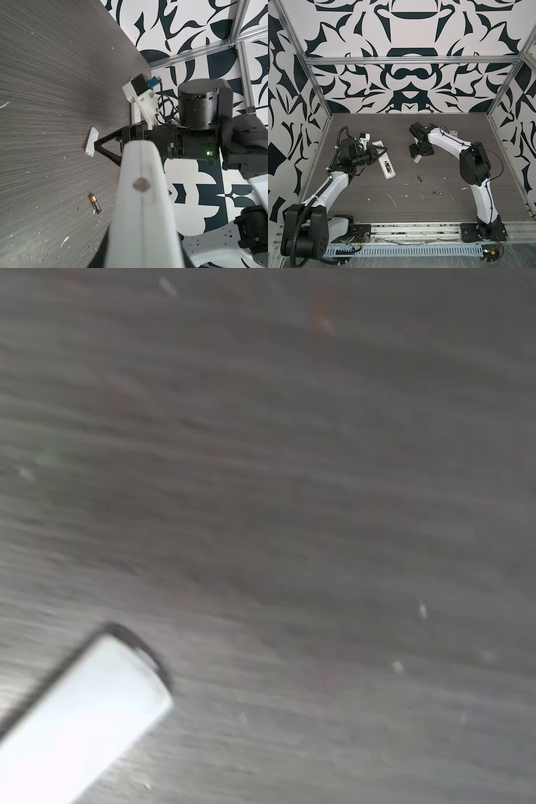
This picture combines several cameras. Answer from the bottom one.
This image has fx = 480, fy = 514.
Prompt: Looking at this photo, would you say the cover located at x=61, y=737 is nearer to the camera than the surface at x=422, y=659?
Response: Yes

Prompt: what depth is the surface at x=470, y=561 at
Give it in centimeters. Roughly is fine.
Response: Roughly 14 cm.

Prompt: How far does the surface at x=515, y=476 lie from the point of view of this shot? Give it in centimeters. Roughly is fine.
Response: 14 cm or so.

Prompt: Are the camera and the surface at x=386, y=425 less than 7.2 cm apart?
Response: No

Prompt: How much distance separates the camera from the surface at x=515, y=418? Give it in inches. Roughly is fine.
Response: 5 in from the camera.

